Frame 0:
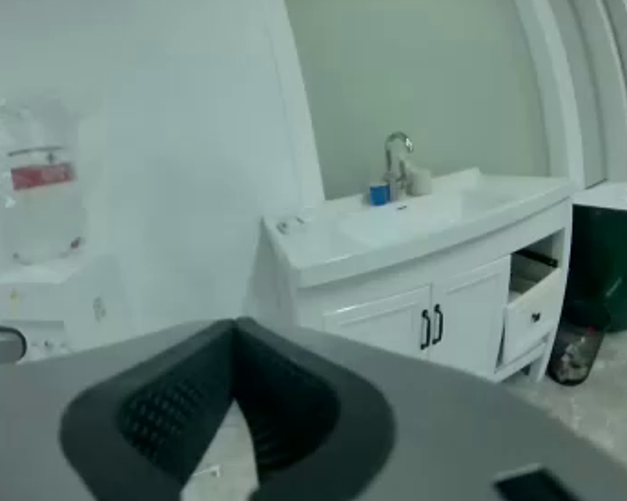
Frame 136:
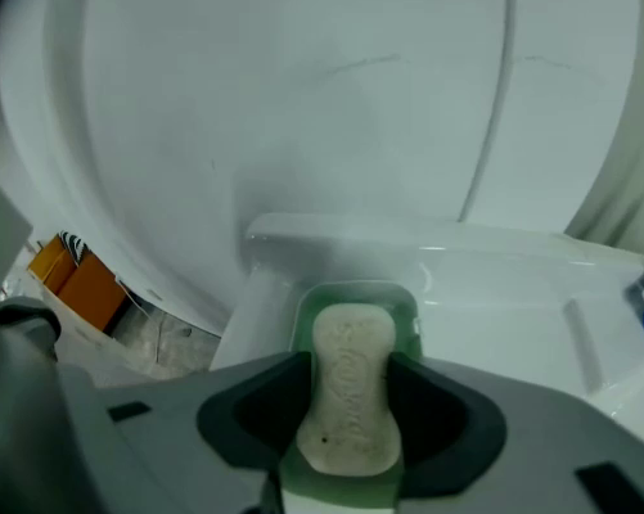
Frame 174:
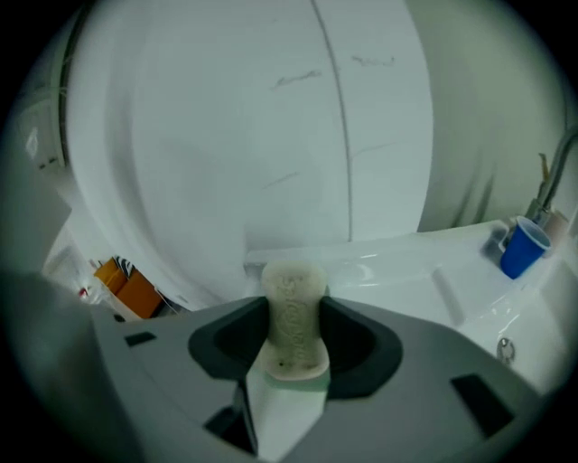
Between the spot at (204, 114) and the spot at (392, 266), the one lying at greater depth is the spot at (392, 266).
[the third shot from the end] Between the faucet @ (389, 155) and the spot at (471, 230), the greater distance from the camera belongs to the faucet @ (389, 155).
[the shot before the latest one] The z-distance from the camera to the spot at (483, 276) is 11.5 centimeters.
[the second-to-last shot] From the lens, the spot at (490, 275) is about 11.4 centimeters away.
